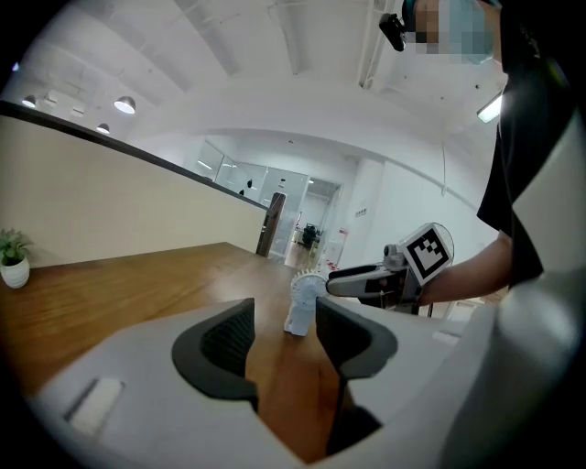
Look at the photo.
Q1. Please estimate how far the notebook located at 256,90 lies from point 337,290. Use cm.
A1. not visible

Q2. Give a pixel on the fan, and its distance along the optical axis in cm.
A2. 302,305, 23 centimeters

